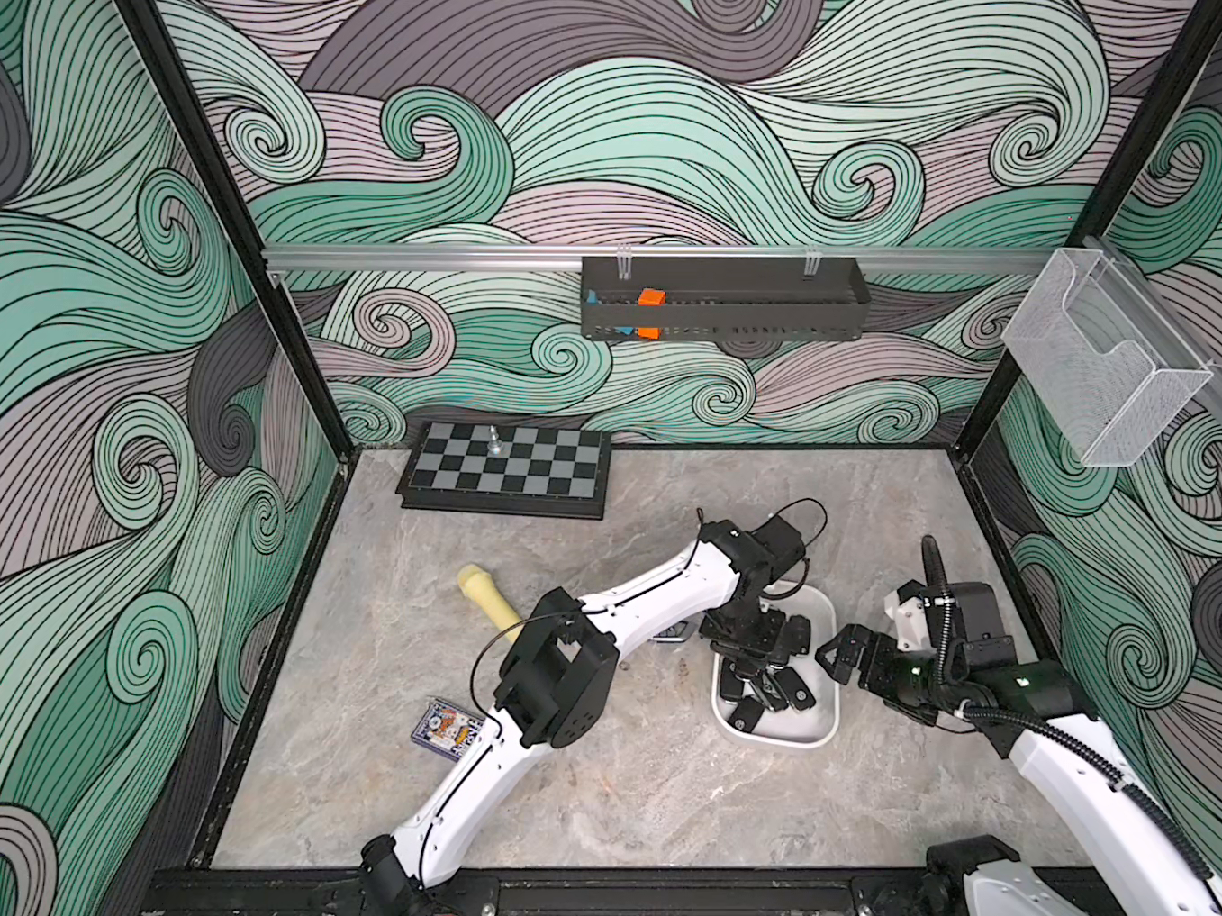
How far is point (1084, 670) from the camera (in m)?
0.965
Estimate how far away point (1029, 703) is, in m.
0.527
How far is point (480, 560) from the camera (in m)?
1.068
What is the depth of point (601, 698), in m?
0.604
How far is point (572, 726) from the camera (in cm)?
59.7
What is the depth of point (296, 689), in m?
0.931
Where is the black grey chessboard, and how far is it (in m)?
(455, 466), 1.155 m
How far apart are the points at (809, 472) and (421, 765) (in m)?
0.803
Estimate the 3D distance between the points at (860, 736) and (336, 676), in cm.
73.8
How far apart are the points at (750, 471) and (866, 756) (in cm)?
52.5
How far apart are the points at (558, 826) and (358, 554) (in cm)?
54.8
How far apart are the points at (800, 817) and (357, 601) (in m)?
0.711
